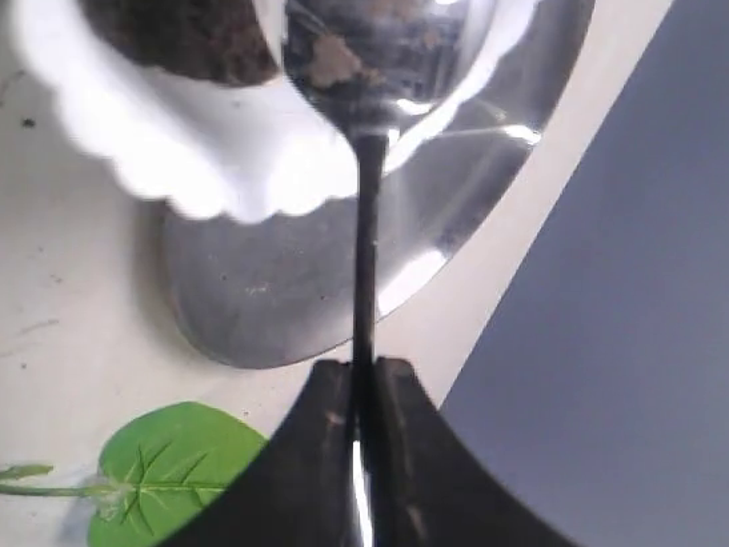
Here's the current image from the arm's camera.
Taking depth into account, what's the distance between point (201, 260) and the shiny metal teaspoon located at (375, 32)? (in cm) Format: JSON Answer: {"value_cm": 17.6}
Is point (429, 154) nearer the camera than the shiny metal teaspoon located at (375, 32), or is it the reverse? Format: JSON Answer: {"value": "shiny metal teaspoon located at (375, 32)"}
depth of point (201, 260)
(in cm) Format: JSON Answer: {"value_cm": 25.9}
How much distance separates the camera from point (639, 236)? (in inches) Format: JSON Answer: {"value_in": 25.0}
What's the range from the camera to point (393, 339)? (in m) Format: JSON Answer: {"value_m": 0.485}
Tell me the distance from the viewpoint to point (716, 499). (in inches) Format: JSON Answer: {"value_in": 26.4}
